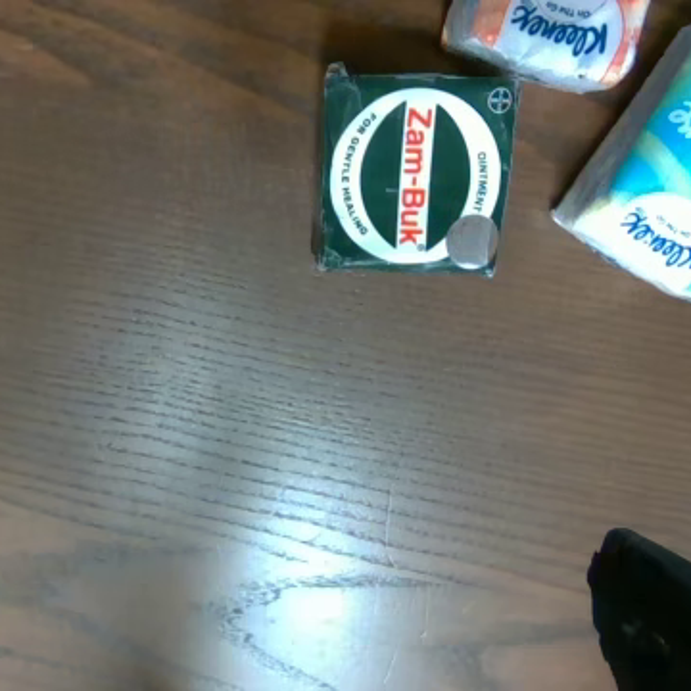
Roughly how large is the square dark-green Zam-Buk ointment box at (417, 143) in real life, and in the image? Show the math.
Real size ≈ 6.1 cm
Opposite edges: (407, 270), (423, 75)
Apparent size = sqrt((423 - 407)^2 + (270 - 75)^2) = 196 px
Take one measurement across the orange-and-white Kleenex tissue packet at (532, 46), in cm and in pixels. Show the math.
Real size ≈ 5.5 cm
Opposite edges: (446, 46), (636, 46)
Apparent size = 636 - 446 = 190 px
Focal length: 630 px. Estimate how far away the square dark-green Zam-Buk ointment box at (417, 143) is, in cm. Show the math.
Distance from the camera = focal length * real size / apparent size = 630 * 6.1 / 196 = 19.6 cm
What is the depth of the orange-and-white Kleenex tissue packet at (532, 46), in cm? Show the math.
Distance from the camera = focal length * real size / apparent size = 630 * 5.5 / 190 = 18.2 cm
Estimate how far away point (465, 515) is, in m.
0.262
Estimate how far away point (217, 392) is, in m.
0.250
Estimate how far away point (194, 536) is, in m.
0.269
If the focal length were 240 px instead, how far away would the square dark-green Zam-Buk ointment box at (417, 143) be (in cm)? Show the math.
Distance from the camera = focal length * real size / apparent size = 240 * 6.1 / 196 = 7.5 cm
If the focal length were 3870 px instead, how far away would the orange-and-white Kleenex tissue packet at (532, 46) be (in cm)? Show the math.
Distance from the camera = focal length * real size / apparent size = 3870 * 5.5 / 190 = 112.0 cm
